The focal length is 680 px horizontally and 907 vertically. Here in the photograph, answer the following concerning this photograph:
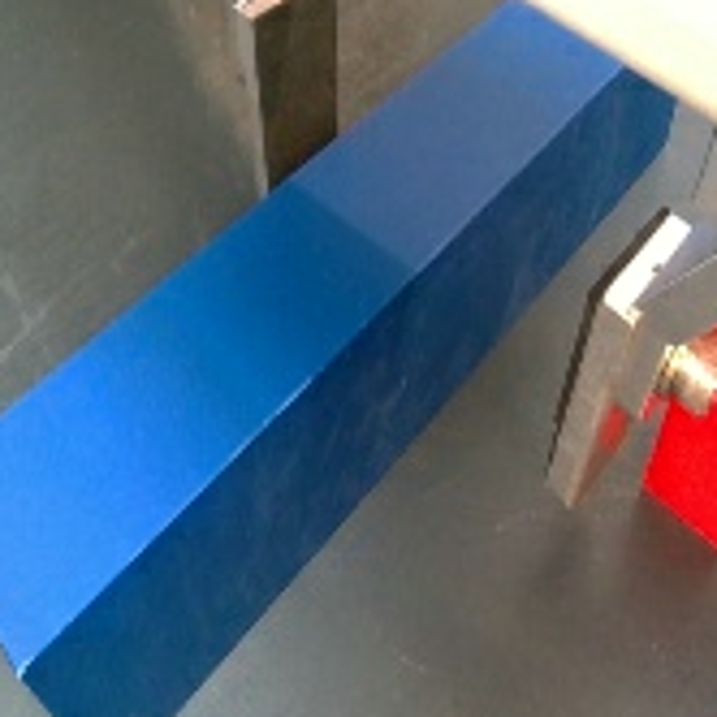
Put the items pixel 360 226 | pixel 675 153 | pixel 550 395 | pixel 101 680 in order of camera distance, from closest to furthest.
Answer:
pixel 101 680, pixel 360 226, pixel 550 395, pixel 675 153

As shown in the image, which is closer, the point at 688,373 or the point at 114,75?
the point at 688,373

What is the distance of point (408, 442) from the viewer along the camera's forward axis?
0.504 ft

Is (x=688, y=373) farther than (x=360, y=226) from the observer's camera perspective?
No

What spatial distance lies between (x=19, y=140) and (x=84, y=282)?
26mm

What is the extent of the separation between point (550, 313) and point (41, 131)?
125 millimetres

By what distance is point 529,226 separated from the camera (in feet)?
0.520

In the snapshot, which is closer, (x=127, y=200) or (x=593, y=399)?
(x=593, y=399)

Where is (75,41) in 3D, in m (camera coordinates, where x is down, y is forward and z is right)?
(-0.055, 0.162, -0.065)

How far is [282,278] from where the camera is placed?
0.132 metres

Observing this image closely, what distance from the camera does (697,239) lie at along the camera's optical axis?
10.5 centimetres

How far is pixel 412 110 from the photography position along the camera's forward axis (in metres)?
0.160

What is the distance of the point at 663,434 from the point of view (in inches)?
5.29

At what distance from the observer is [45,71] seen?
6.24 inches

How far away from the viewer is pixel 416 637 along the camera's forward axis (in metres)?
0.130

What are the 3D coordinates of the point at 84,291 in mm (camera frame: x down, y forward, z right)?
(-11, 158, -63)

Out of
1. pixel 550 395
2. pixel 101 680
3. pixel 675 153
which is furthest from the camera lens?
pixel 675 153

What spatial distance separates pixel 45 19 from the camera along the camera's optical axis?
0.524ft

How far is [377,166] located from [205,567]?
74 mm

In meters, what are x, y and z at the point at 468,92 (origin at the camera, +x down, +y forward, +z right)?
(-0.046, 0.162, 0.026)

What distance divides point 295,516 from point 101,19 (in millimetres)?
102

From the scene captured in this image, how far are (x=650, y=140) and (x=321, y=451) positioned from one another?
0.129 m

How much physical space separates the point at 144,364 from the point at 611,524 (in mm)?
97
